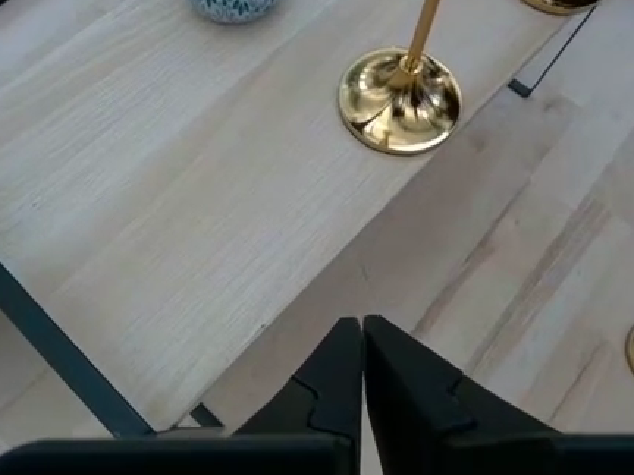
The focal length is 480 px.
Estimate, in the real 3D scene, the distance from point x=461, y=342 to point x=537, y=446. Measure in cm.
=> approximately 34.8 cm
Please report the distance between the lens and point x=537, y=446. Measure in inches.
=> approximately 1.4 in
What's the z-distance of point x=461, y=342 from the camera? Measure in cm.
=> approximately 36.6 cm
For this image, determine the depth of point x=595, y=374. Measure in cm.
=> approximately 36.1 cm
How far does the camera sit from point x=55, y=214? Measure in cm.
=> approximately 23.1 cm
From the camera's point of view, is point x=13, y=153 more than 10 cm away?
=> yep
